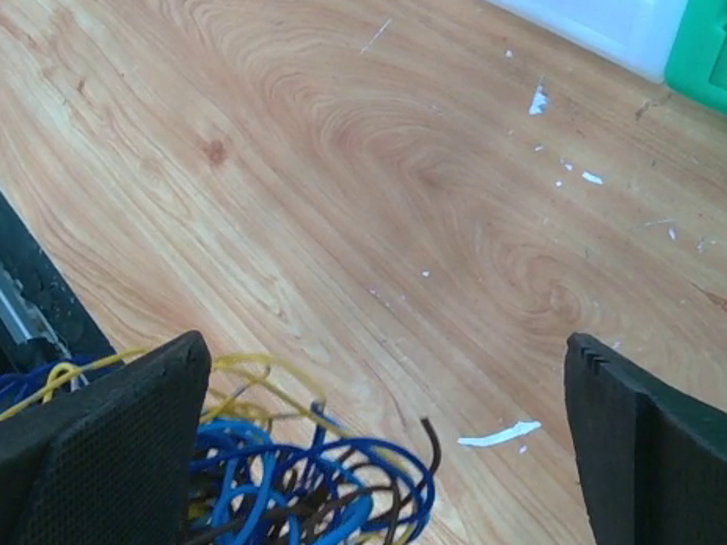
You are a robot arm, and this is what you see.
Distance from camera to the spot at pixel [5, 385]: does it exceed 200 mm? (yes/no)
yes
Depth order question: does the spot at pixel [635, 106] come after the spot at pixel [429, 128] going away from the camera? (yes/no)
no
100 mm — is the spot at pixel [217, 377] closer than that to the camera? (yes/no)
no
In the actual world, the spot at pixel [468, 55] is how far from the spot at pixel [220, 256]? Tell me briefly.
That's roughly 156 mm.
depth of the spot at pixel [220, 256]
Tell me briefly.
Approximately 347 mm.
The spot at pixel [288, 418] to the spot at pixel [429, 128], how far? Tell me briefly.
Roughly 145 mm in a straight line.
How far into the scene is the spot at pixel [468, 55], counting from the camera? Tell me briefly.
Its depth is about 299 mm.
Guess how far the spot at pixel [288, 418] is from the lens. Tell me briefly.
The spot at pixel [288, 418] sits about 307 mm away.
